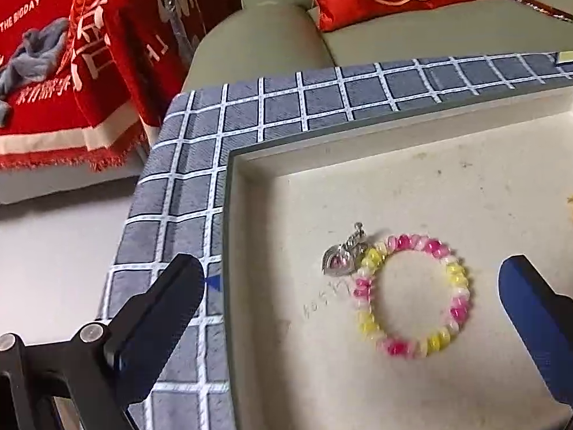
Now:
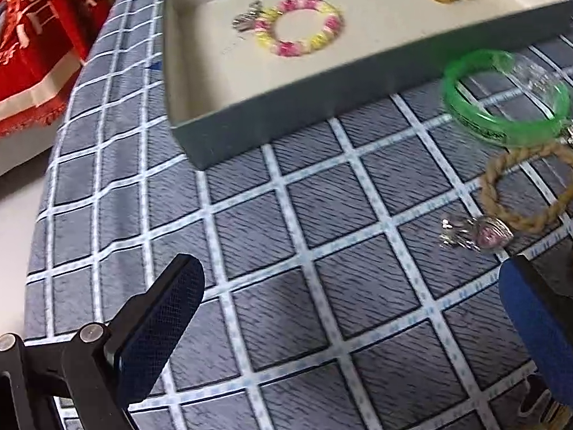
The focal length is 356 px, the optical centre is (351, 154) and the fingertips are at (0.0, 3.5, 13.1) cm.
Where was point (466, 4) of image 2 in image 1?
out of view
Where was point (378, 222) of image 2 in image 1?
out of view
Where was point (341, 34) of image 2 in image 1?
[467, 322]
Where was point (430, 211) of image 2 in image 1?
out of view
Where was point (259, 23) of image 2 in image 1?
[361, 286]
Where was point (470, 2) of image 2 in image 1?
out of view
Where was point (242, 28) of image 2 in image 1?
[335, 273]
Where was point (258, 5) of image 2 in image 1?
[359, 236]
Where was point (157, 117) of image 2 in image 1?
[217, 381]
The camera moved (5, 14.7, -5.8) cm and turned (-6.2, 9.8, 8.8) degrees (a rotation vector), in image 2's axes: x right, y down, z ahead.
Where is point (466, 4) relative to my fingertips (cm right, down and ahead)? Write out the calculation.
Same point in image 1: out of view, so can't triangulate
Depth ≈ 26.2 cm
Right of the camera ≈ 9.4 cm
Down from the camera ≈ -12.3 cm
From the fingertips = (right, down, depth) - fingertips = (9.4, -12.3, 26.2) - (0.0, 3.5, 13.1) = (9.4, -15.8, 13.1) cm
Is that point where the fingertips would close? no
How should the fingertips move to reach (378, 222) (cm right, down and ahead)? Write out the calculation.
Same point in image 1: out of view, so can't triangulate
Depth ≈ 15.7 cm
Right of the camera = (x - centre x) × depth / focal length = (378 - 351) × 15.7 / 356 = 1.2 cm
Down from the camera = (y - centre y) × depth / focal length = (222 - 154) × 15.7 / 356 = 3.0 cm
From the fingertips = (right, down, depth) - fingertips = (1.2, 3.0, 15.7) - (0.0, 3.5, 13.1) = (1.2, -0.5, 2.6) cm
Is that point where the fingertips would close? no
